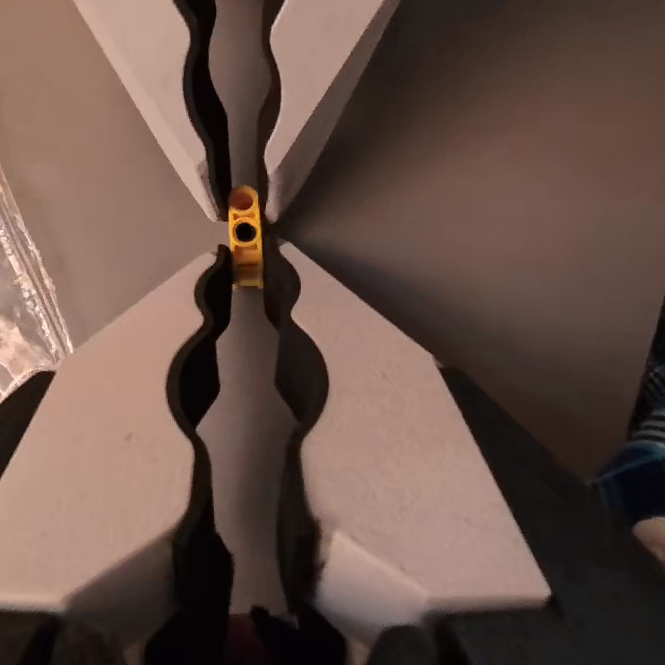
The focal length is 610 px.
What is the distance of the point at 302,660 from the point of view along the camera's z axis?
0.148 m

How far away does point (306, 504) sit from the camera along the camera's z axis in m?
0.074

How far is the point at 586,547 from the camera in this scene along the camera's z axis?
74 millimetres

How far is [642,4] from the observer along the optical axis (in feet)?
0.586

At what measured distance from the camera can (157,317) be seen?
103 millimetres

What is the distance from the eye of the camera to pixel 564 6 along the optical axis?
0.578 ft

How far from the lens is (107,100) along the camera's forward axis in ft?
0.521

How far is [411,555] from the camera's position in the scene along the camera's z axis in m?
0.070

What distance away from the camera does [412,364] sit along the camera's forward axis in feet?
0.322
